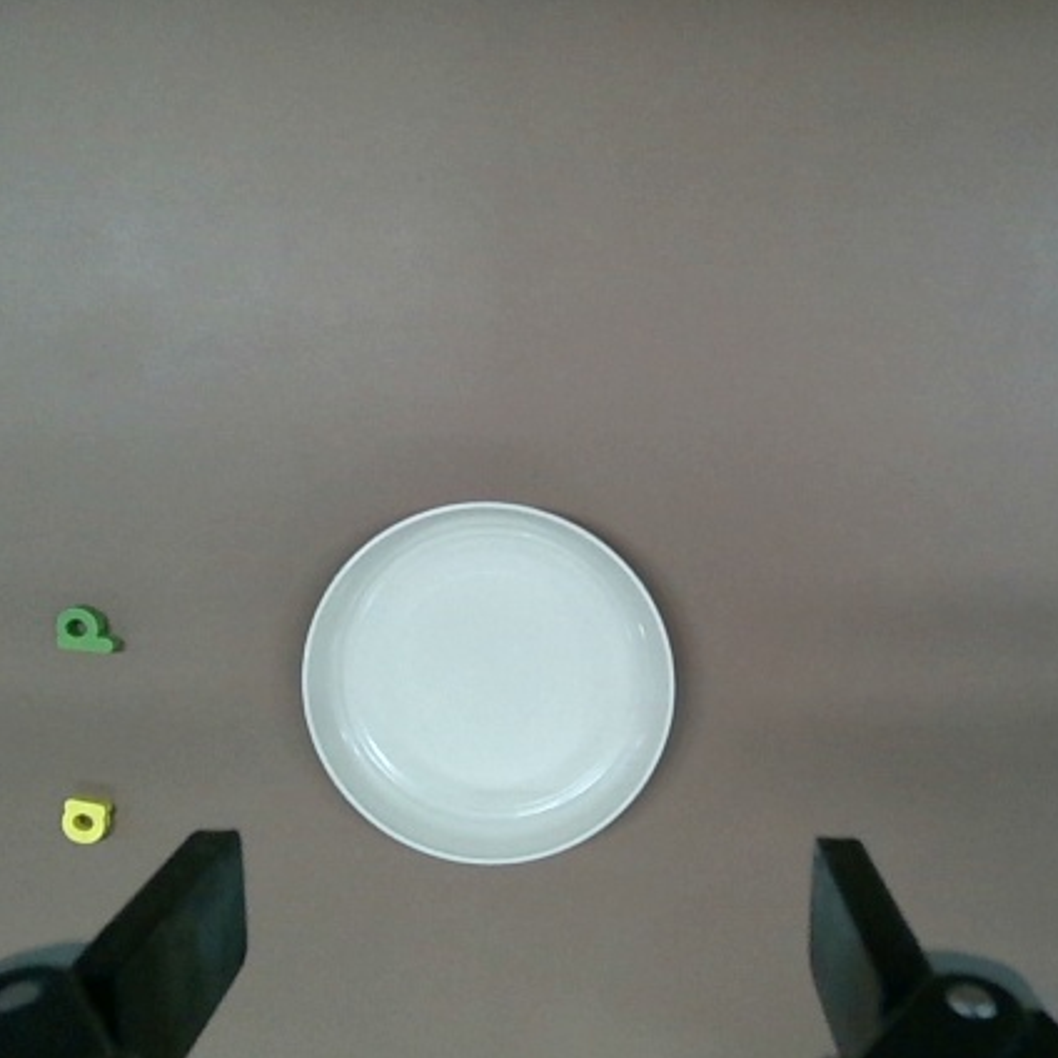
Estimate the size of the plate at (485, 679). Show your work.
Actual span ≈ 19.7 cm
Edge pixels: (303, 682), (672, 682)
Apparent span = 672 - 303 = 369 px
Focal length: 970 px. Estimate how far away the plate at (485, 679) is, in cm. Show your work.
Depth = focal length × actual span / apparent span = 970 × 19.7 / 369 = 51.8 cm
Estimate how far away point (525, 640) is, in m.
0.530
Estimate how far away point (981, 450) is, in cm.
51.6
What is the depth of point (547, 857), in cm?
52.4
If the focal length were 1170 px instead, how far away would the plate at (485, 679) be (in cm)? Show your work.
Depth = focal length × actual span / apparent span = 1170 × 19.7 / 369 = 62.5 cm
